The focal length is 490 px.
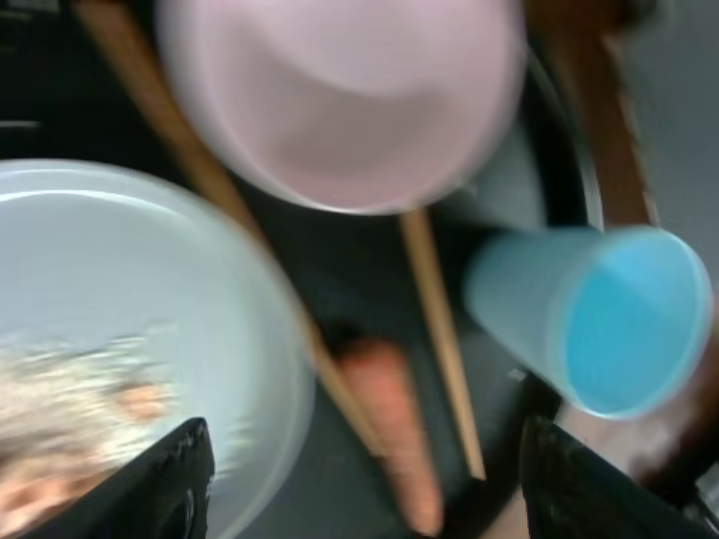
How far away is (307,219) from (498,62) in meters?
0.106

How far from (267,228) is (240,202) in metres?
0.017

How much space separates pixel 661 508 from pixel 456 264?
0.660ft

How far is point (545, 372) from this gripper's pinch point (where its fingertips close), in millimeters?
128

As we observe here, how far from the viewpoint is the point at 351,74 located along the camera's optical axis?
222 mm

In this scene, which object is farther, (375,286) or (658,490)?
(658,490)

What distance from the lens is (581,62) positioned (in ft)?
0.863

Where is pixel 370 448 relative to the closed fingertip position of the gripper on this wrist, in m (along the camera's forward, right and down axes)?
(0.166, 0.005, 0.063)

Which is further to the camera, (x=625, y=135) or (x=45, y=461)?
(x=625, y=135)

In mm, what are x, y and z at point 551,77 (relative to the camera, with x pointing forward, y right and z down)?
(243, 98, -98)

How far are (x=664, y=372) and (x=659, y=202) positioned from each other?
132 millimetres

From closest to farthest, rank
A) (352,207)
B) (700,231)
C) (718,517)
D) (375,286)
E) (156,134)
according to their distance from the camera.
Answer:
(352,207) → (156,134) → (375,286) → (700,231) → (718,517)

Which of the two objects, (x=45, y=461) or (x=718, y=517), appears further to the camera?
(x=718, y=517)

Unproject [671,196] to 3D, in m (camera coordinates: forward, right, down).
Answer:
(0.283, 0.186, -0.043)

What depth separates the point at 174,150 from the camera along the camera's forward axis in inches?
8.13

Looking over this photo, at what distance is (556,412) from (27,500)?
0.262 metres

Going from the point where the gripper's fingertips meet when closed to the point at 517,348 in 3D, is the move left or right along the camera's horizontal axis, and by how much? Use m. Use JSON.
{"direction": "right", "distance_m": 0.072}

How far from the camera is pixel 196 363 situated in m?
0.224

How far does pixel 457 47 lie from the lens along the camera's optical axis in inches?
8.06

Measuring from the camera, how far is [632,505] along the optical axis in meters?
0.060

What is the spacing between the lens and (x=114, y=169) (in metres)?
0.193

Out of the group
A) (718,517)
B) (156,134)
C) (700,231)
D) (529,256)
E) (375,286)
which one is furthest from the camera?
(718,517)

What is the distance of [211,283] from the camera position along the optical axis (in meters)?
0.220

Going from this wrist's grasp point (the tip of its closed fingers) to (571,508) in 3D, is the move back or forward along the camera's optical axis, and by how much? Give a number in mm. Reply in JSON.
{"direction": "back", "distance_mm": 23}

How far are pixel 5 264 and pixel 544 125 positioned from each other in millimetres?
254

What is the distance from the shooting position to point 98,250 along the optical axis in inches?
7.94

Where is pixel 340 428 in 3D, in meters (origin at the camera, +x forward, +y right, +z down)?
(0.254, -0.010, 0.083)
